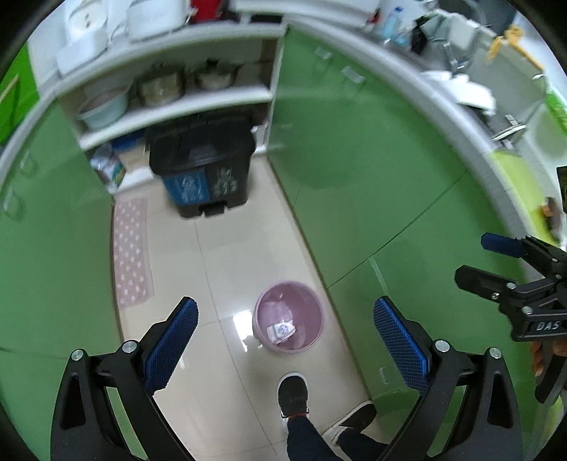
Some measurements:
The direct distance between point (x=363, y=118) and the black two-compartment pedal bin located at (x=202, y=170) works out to 23 inches.
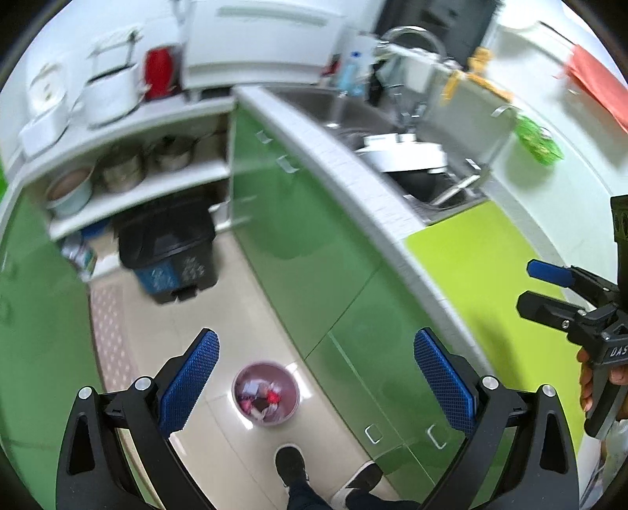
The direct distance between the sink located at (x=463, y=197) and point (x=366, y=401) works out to 25 inches.
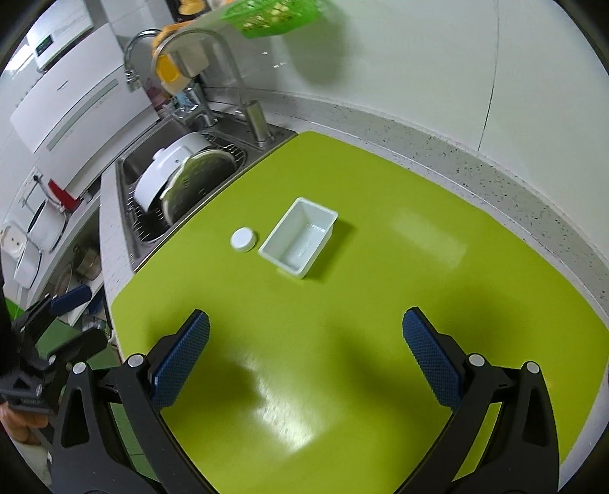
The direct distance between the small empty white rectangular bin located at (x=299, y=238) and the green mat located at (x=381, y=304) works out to 5 inches.
